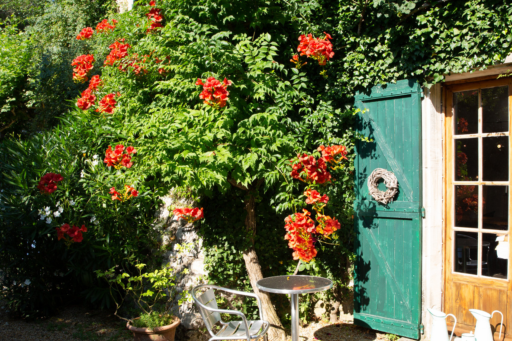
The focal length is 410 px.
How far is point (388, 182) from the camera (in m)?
3.852
